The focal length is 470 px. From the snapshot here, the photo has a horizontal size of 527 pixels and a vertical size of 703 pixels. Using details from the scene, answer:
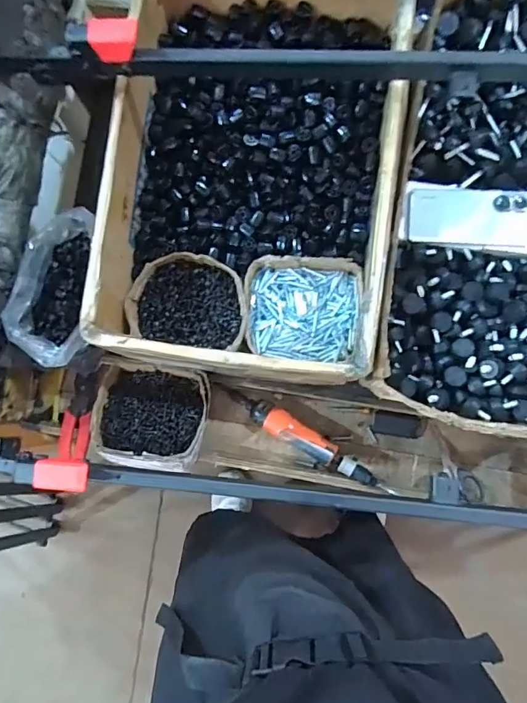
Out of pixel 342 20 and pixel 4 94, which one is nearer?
pixel 4 94

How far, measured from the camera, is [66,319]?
0.662 meters

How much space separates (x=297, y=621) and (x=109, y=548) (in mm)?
1184

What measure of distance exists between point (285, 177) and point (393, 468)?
18.14 inches

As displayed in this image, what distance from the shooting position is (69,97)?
35.19 inches

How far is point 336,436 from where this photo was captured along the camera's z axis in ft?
2.405

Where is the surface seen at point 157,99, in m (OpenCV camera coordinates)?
(-0.154, -0.362, 0.679)

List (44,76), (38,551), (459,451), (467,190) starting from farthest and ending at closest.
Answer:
(38,551)
(459,451)
(467,190)
(44,76)

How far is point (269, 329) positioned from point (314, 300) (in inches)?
3.01

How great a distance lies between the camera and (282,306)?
659 millimetres

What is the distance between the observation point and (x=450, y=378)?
2.035 ft

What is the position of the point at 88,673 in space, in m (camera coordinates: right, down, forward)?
(-0.523, 0.958, 1.349)

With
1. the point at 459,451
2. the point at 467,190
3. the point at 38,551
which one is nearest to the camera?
the point at 467,190

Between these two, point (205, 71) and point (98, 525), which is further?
point (98, 525)

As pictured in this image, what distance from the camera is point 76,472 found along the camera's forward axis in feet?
1.495

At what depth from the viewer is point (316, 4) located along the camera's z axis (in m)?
0.654

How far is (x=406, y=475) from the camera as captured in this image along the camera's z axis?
0.716 meters

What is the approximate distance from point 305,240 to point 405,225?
0.138 m

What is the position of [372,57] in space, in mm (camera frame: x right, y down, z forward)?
(132, -357, 583)

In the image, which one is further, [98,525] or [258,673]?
[98,525]

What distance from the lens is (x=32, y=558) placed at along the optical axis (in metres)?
1.318

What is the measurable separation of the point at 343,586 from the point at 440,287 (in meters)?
0.393

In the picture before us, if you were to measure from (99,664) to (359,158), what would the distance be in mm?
1528
